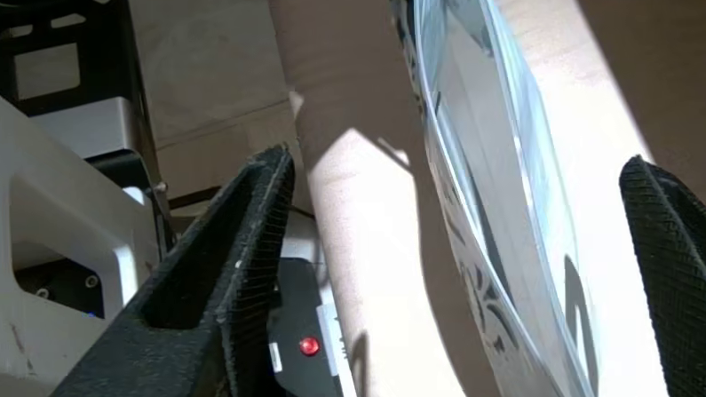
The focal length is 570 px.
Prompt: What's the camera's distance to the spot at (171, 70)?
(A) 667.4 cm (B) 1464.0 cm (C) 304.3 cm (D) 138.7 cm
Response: (D)

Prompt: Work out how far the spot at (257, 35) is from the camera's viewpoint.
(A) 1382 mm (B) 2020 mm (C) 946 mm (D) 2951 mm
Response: (A)

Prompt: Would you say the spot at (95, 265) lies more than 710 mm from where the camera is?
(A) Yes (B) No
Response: (B)

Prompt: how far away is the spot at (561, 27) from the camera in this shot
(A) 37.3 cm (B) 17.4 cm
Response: (A)

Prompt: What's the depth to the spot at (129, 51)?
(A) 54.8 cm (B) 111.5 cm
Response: (A)

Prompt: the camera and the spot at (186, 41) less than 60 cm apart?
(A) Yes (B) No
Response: (B)

